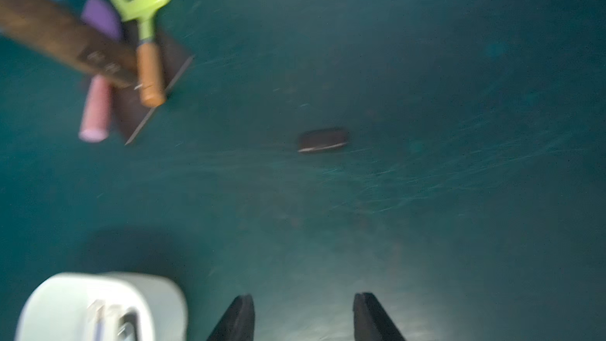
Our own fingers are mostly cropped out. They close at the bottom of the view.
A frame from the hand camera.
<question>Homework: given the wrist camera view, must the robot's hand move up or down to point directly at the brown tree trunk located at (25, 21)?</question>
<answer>up</answer>
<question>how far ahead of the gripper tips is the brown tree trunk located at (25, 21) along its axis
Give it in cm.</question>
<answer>21.7cm</answer>
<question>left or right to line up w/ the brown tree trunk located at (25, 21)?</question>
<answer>left</answer>
